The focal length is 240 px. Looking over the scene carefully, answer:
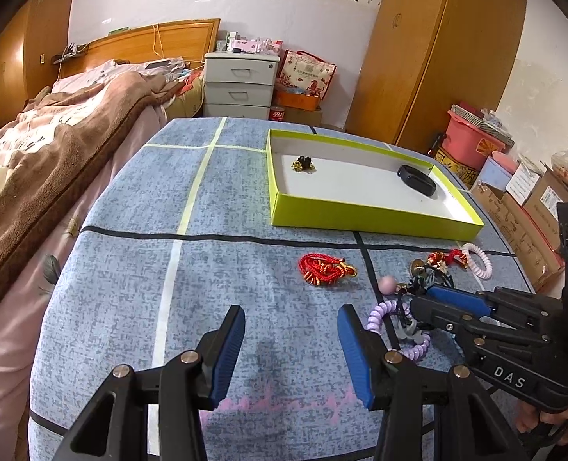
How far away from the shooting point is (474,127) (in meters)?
0.730

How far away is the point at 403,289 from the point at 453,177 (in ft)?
1.303

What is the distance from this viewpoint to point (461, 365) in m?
0.058

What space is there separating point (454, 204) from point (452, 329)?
254 mm

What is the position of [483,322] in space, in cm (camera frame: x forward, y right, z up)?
(9.9, 12.1, -5.3)

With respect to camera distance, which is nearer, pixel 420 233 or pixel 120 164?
pixel 420 233

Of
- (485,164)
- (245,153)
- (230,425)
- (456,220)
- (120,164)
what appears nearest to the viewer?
(230,425)

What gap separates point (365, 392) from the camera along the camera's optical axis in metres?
0.063

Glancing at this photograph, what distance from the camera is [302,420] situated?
0.326 ft

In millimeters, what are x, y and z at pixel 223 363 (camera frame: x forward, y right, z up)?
(75, -22, -47)

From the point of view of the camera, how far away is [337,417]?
0.102 metres

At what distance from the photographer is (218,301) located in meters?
0.149

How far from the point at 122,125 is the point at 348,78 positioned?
63.17 inches

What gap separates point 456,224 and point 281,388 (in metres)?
0.249

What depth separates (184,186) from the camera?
8.96 inches

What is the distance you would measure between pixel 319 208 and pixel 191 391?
0.540 ft

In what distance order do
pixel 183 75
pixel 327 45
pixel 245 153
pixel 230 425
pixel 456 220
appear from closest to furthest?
pixel 230 425 < pixel 456 220 < pixel 245 153 < pixel 183 75 < pixel 327 45

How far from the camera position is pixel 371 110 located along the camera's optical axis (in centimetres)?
127.1

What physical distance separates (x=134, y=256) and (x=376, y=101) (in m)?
1.474

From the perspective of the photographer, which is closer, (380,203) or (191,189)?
(191,189)

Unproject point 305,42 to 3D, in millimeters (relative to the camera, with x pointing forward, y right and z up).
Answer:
(1303, 141, 1330)

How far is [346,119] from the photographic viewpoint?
171.2 centimetres

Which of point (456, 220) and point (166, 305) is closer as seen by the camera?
point (166, 305)
